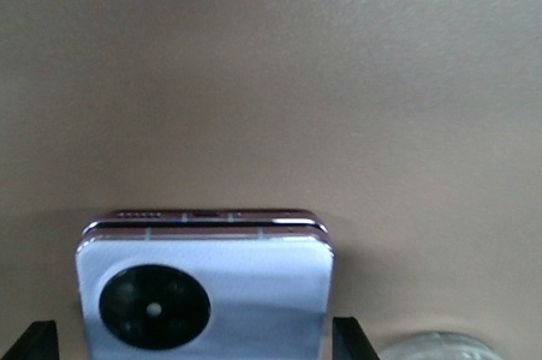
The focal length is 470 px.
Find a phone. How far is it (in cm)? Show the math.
Location: (206, 300)
Opposite edges: (85, 327), (323, 327)
Size in pixels = 323 - 85 = 238 px
True size: about 7.2 cm
Distance from the camera = focal length * true size / size in pixels = 470 * 7.2 / 238 = 14.2 cm
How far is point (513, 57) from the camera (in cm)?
12.3
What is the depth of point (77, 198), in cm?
13.4
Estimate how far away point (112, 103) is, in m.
0.124
